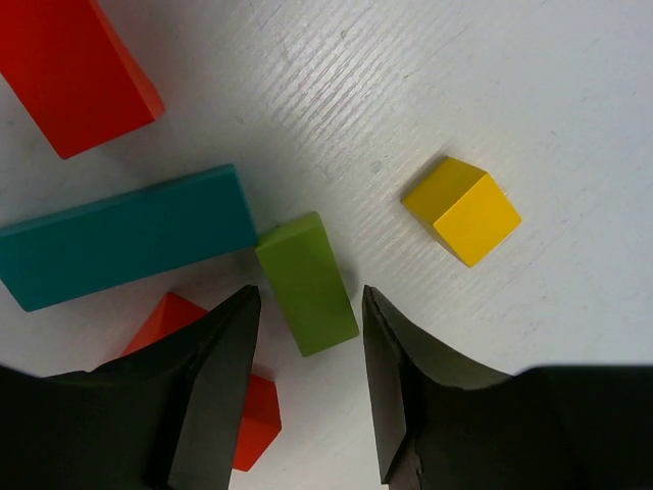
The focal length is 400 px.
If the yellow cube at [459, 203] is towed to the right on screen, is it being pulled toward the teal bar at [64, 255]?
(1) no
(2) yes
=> 1
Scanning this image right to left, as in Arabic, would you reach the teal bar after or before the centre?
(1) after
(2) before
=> 1
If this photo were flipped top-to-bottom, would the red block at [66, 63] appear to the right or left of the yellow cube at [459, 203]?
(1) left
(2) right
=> 1
